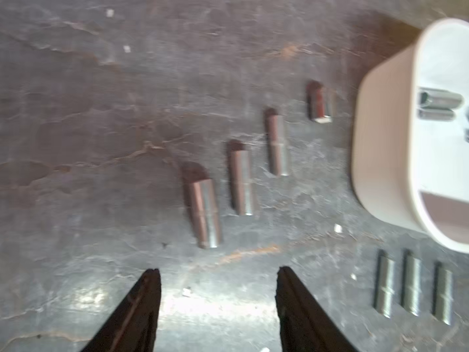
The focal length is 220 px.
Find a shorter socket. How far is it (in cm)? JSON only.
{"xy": [241, 160], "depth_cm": 17.5}
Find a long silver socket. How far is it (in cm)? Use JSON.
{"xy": [205, 221], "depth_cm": 16.1}
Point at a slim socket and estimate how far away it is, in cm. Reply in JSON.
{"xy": [412, 262], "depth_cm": 21.5}
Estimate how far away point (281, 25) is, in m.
0.211
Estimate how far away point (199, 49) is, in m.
0.189
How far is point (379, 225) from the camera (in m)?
0.218
